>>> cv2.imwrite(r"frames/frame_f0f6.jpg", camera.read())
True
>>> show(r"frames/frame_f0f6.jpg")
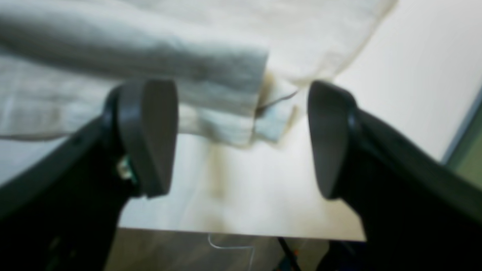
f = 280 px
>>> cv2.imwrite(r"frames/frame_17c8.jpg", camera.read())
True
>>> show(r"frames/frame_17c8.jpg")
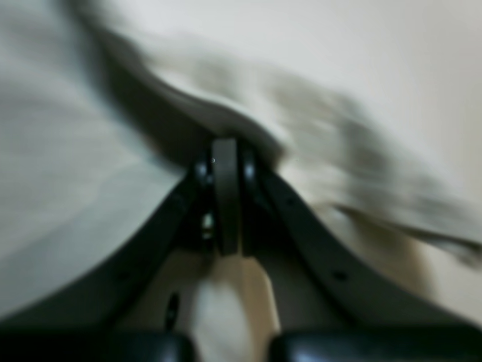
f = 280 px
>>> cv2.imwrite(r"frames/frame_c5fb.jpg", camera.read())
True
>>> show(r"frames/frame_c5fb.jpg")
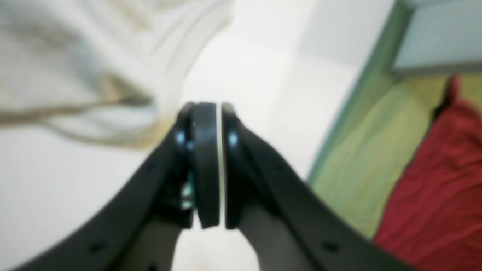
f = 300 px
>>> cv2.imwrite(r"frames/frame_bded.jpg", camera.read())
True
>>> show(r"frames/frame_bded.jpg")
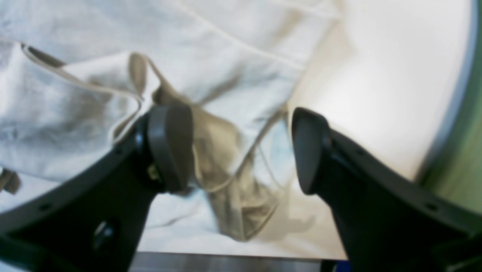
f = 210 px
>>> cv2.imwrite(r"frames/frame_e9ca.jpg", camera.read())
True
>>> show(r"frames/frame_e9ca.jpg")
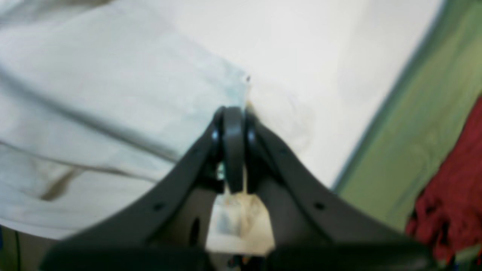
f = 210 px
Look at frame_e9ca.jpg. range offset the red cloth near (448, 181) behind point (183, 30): 0.184 metres
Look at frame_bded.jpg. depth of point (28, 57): 0.093 metres
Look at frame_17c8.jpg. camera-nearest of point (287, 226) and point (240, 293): Point (287, 226)
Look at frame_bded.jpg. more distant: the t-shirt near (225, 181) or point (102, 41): The t-shirt near (225, 181)
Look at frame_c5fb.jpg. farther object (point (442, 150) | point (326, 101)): Point (442, 150)
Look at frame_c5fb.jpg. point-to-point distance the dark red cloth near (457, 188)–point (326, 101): 0.405 metres
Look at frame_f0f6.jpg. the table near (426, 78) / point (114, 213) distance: 0.219 metres
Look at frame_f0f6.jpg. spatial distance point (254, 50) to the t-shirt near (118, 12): 0.067 metres
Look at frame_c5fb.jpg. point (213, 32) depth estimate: 0.290 metres
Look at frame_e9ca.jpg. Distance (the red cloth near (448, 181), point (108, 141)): 0.494 metres
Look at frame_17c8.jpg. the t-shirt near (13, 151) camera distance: 0.091 metres
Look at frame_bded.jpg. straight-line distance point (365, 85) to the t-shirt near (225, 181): 0.105 metres
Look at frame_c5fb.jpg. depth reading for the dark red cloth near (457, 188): 0.605 metres
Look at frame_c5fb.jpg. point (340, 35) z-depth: 0.390 metres
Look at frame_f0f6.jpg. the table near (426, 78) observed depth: 0.203 metres
